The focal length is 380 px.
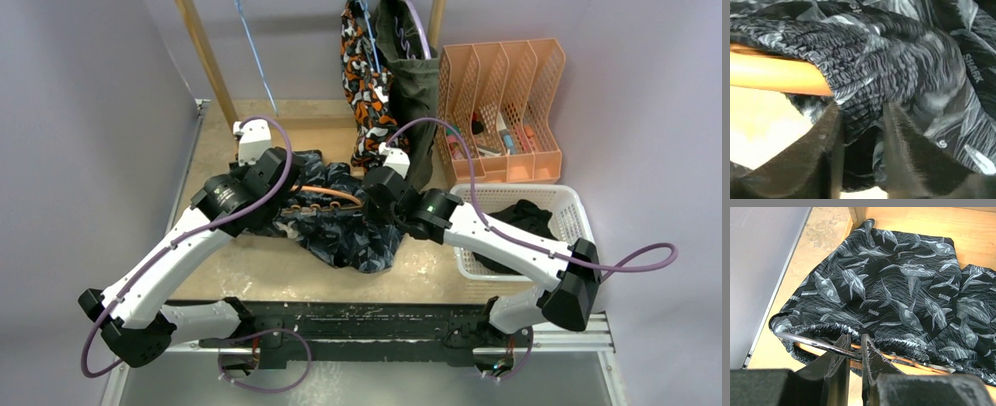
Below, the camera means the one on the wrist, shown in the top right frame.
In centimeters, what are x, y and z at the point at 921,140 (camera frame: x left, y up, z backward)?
(-1.6, -1.1, -10.3)

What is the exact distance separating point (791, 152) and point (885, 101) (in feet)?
0.190

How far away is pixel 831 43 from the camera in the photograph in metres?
0.149

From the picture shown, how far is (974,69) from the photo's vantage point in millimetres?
308

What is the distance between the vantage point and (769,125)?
42.6cm

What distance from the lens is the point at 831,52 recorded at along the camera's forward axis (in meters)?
0.145

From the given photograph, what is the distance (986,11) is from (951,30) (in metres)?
0.031

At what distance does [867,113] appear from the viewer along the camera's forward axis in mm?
143

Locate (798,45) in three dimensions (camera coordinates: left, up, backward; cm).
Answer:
(2.4, 2.1, -14.3)

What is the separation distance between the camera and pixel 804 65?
14.2 centimetres

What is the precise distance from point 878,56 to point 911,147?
64 millimetres

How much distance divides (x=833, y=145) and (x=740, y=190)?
0.071 metres

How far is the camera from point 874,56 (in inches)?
6.02

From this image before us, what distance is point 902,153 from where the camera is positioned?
0.094m

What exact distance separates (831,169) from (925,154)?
2.4 centimetres

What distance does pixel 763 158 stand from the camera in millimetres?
437

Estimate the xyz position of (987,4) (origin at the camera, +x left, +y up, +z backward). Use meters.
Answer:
(-0.100, 0.076, -0.299)
